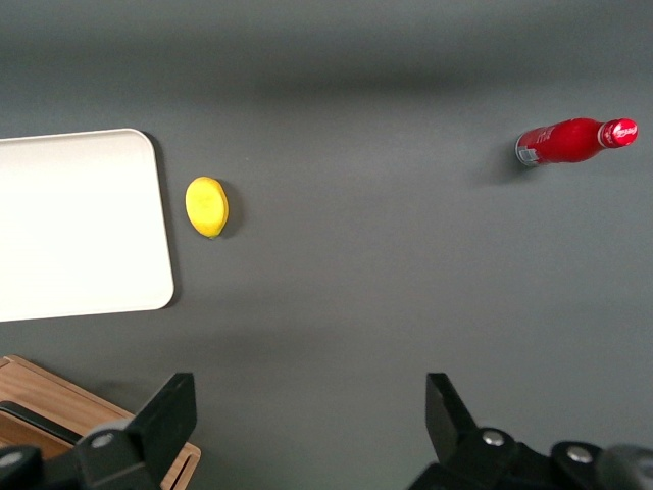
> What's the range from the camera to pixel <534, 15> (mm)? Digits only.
552
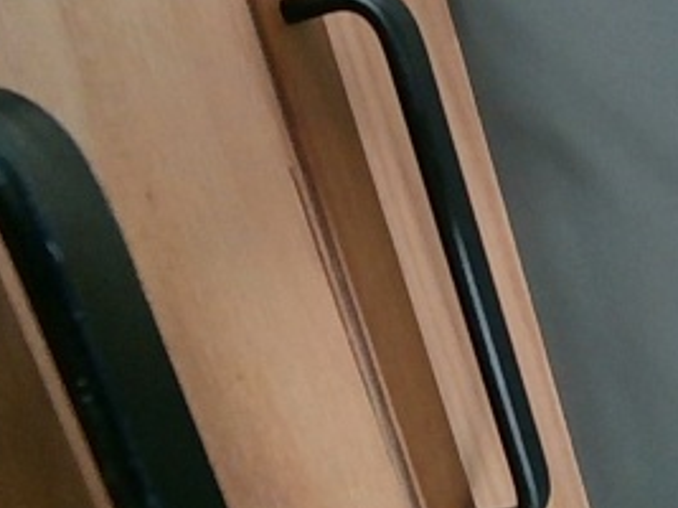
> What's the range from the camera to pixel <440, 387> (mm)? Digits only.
298
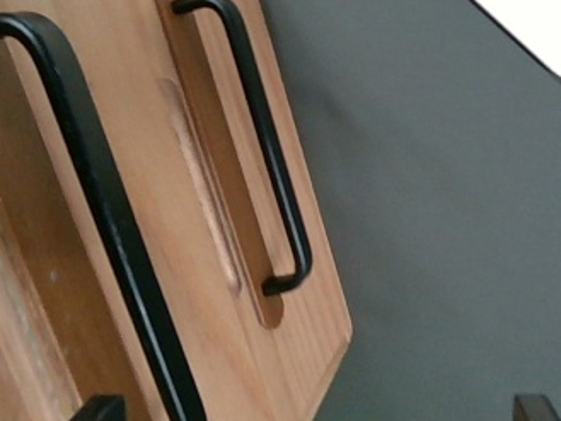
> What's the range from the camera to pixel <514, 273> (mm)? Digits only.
457
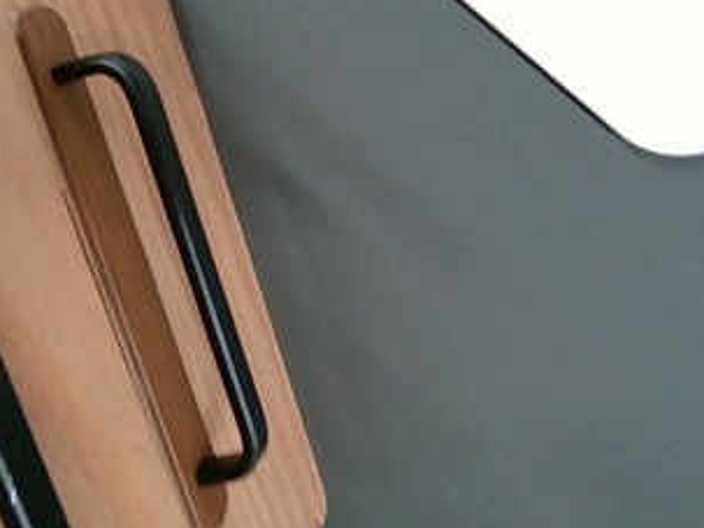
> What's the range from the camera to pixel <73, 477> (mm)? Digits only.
266
